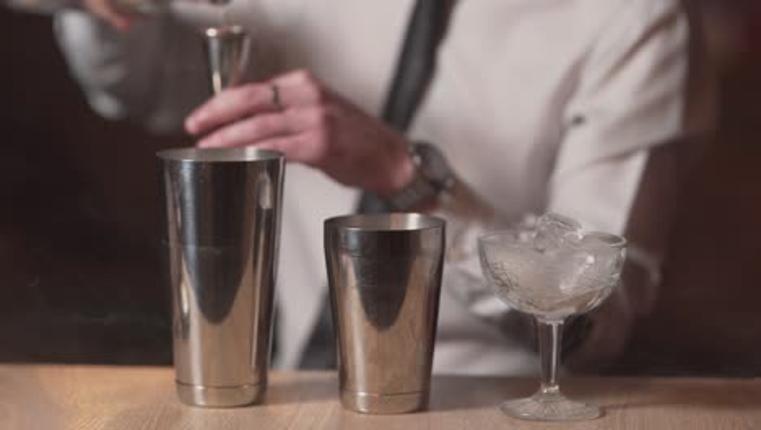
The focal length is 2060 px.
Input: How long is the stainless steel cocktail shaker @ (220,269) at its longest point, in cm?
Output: Looks like 17.7 centimetres.
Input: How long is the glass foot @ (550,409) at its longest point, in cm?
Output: Looks like 6.9 centimetres.
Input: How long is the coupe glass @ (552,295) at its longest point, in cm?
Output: Looks like 13.8 centimetres.
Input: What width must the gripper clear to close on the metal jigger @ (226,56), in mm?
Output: Just about 32 millimetres.
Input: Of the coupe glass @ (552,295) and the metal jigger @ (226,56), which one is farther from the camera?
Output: The metal jigger is further away.
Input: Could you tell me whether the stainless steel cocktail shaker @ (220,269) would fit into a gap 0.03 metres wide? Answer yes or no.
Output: no
